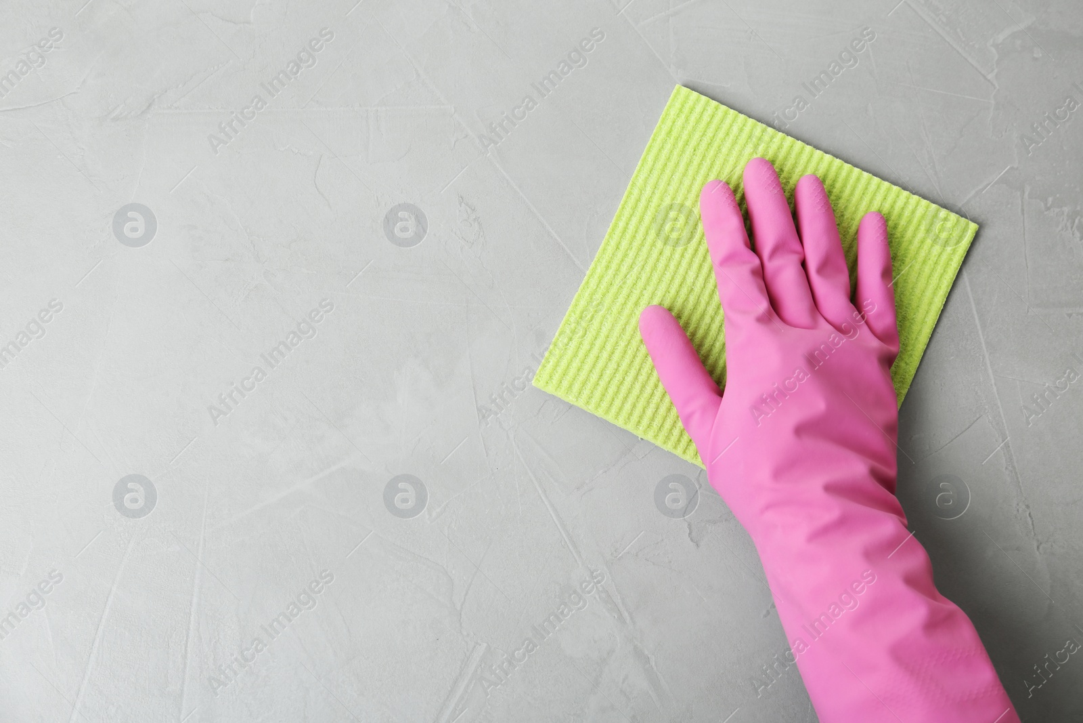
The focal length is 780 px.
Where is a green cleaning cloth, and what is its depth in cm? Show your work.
Position in the image: (687, 271)
Endpoints: (534, 379), (924, 200)
Size in the image = sqrt((924 - 534)^2 + (379 - 200)^2) = 429 px
True size ≈ 22.5 cm
Depth = focal length * true size / size in the image = 780 * 22.5 / 429 = 40.9 cm
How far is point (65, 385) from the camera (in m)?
0.416
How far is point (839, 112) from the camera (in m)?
0.416
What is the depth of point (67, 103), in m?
0.420
